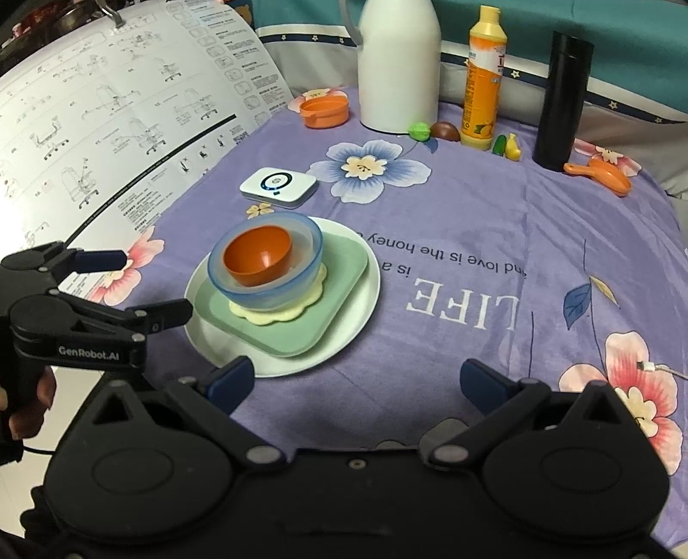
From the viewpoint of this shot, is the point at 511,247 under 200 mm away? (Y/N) N
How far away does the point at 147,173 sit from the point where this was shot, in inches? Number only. 17.2
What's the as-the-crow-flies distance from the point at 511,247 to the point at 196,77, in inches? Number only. 26.1
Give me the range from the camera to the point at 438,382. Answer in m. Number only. 0.239
